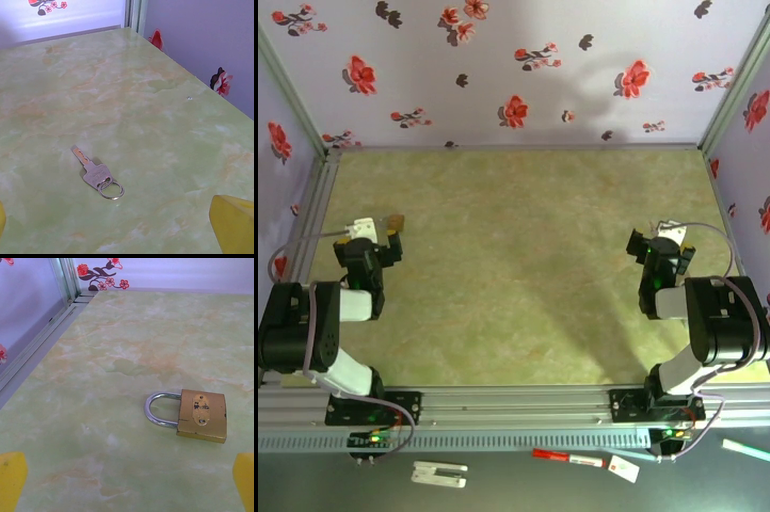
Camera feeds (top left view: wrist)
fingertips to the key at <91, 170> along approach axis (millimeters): 87
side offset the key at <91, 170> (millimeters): 13 left
